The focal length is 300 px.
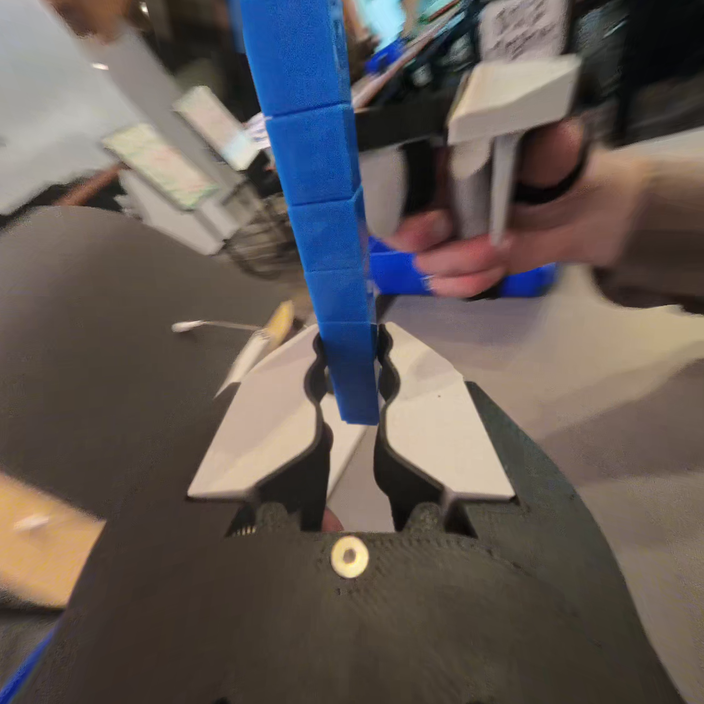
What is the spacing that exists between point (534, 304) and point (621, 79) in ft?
5.089

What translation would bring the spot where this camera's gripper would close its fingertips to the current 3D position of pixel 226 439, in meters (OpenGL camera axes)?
(-0.032, -0.032, 0.069)

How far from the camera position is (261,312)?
0.355 metres

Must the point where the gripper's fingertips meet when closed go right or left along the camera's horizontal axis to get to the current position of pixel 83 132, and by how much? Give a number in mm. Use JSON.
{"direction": "left", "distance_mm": 2906}

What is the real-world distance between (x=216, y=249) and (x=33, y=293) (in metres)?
4.579

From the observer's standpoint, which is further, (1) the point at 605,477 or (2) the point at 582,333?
(2) the point at 582,333

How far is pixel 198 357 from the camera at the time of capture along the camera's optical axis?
0.315 metres

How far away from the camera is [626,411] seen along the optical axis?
27.2 centimetres

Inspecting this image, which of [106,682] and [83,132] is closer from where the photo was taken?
[106,682]

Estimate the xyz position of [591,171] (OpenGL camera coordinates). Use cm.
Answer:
(13.8, 10.4, -17.0)

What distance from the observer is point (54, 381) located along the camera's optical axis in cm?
28.1

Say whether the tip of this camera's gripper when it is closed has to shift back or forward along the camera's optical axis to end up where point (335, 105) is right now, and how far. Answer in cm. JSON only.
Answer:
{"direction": "back", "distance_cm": 7.6}

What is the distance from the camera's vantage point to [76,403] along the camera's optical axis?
0.906 feet

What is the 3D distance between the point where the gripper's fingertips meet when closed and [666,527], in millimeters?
282

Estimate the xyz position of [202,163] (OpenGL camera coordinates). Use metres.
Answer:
(-2.361, 2.968, -4.656)

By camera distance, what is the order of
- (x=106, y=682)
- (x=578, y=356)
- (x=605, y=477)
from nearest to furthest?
(x=106, y=682), (x=605, y=477), (x=578, y=356)

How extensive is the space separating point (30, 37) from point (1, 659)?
4995mm

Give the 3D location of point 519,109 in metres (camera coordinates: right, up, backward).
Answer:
(0.047, 0.068, -0.083)

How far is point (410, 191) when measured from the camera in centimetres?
16.8

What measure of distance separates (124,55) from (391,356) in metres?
7.972

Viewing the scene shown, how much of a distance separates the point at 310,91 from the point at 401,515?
340 mm

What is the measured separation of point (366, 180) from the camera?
150 mm

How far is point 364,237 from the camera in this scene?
3.70 inches

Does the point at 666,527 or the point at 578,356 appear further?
the point at 578,356

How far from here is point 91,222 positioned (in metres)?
0.373

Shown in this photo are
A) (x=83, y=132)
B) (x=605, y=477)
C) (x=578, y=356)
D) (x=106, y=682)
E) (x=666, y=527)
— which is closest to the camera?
(x=106, y=682)

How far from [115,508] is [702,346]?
54.5 cm
